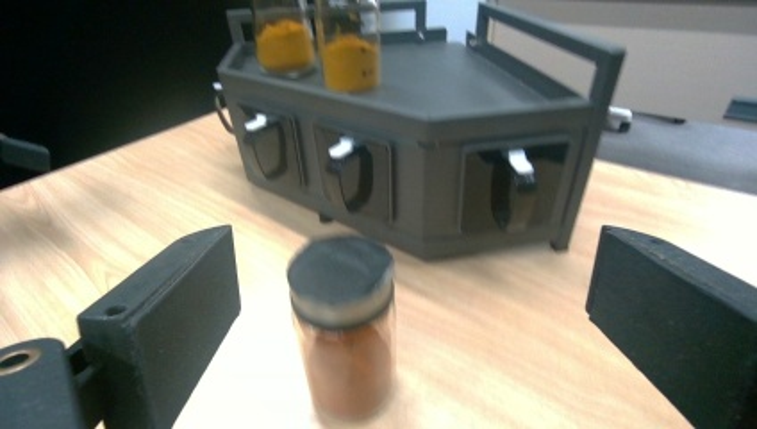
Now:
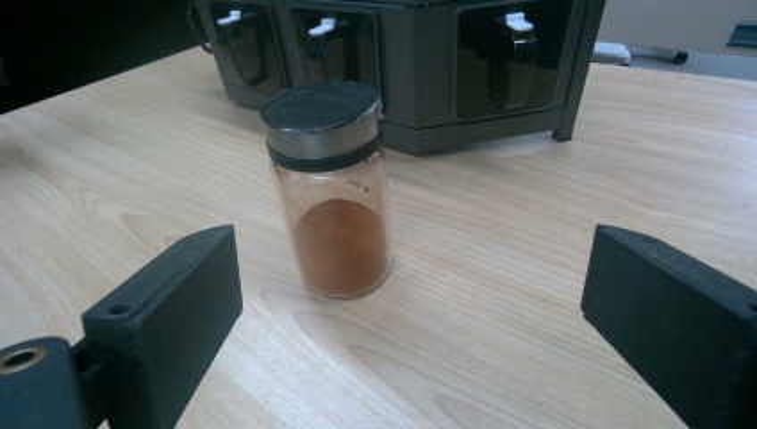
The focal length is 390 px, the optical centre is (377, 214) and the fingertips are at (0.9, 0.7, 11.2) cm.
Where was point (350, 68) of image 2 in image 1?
[364, 179]
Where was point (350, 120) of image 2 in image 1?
[366, 291]
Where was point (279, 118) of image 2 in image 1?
[303, 282]
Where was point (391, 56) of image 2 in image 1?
[404, 179]
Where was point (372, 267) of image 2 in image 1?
[377, 396]
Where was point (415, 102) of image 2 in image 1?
[423, 220]
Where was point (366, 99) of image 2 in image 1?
[381, 263]
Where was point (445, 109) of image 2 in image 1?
[451, 227]
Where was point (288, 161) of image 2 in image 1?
[308, 320]
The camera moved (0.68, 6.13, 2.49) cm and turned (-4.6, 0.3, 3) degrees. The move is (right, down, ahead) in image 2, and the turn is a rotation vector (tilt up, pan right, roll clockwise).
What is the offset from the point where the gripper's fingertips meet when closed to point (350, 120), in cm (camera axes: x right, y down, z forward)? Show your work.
In image 1: (366, 291)
Lens distortion: small
Corrected for the turn = (366, 291) rotated by (4.6, -0.3, -3) degrees = (367, 259)
Disparity in y = 259 − 120 = 139 px
Pixels from centre = 259 − 214 = 45 px
Depth = (focal length × move down − pixels from centre × move ahead) ÷ disparity = (390 × 6.13 − 45 × 2.49) ÷ 139 = (2390.7 − 112.05) ÷ 139 = 2278.65 ÷ 139 = 16.4 cm
Right of the camera = (x − centre x) × depth ÷ focal length = (350 − 377) × 16.4 ÷ 390 = -1.1 cm
Down from the camera = (y − centre y) × depth ÷ focal length = (120 − 214) × 16.4 ÷ 390 = -4.0 cm
Offset = (right, down, depth) − fingertips = (-1.1, -4.0, 16.4) − (0.9, 0.7, 11.2) = (-2.0, -4.7, 5.2) cm
If I closed now, would that point be between the fingertips? no
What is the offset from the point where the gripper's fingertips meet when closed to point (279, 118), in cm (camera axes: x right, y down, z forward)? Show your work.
In image 1: (303, 282)
Lens distortion: small
Corrected for the turn = (303, 282) rotated by (4.6, -0.3, -3) degrees = (305, 254)
Disparity in y = 254 − 118 = 136 px
Pixels from centre = 254 − 214 = 40 px
Depth = (focal length × move down − pixels from centre × move ahead) ÷ disparity = (390 × 6.13 − 40 × 2.49) ÷ 136 = (2390.7 − 99.6) ÷ 136 = 2291.1 ÷ 136 = 16.8 cm
Right of the camera = (x − centre x) × depth ÷ focal length = (279 − 377) × 16.8 ÷ 390 = -4.2 cm
Down from the camera = (y − centre y) × depth ÷ focal length = (118 − 214) × 16.8 ÷ 390 = -4.1 cm
Offset = (right, down, depth) − fingertips = (-4.2, -4.1, 16.8) − (0.9, 0.7, 11.2) = (-5.1, -4.8, 5.6) cm
If I closed now, would that point be between the fingertips? no
